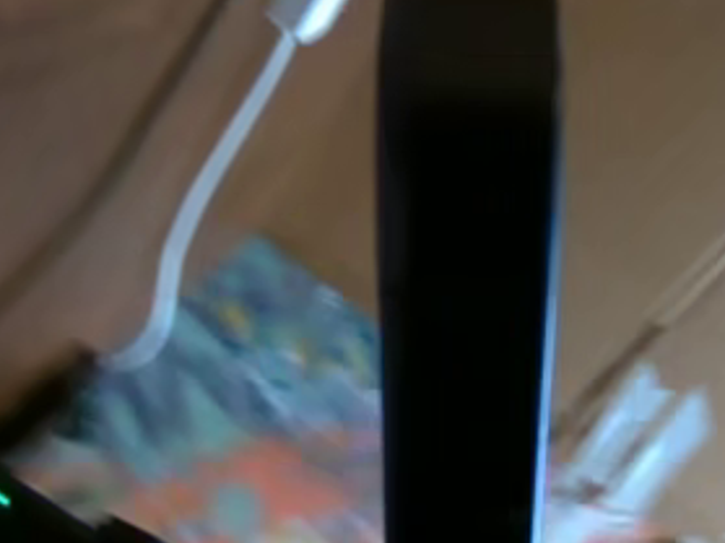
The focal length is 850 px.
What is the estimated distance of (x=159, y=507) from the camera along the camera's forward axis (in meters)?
1.279

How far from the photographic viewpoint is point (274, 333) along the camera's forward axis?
110.8 cm

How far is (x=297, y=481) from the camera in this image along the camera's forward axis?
1191 mm

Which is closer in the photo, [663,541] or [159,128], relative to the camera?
[159,128]

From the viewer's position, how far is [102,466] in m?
1.265

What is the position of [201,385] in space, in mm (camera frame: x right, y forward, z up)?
(-214, 1167, -156)

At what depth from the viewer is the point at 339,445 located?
115.1 cm

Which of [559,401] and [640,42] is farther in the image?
[559,401]

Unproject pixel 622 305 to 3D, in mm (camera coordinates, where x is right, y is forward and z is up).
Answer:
(300, 950, -38)

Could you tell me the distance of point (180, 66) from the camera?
0.451m

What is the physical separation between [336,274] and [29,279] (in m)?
0.593

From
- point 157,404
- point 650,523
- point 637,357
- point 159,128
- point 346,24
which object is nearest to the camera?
point 159,128

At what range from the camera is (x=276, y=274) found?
107.7cm

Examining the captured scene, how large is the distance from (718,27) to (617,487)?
1.857 ft

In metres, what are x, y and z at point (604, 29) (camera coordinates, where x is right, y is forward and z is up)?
(0.243, 0.846, 0.241)

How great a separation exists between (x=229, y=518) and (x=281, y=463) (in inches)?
5.52

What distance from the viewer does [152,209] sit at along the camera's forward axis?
22.54 inches

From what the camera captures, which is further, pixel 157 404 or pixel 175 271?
pixel 157 404

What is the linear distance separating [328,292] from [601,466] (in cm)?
41.0

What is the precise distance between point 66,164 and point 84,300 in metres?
0.179

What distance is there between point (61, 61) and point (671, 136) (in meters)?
0.684

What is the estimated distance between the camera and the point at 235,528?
1.253 m

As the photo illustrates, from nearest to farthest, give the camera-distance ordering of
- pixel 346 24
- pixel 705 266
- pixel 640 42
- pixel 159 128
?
1. pixel 159 128
2. pixel 346 24
3. pixel 640 42
4. pixel 705 266
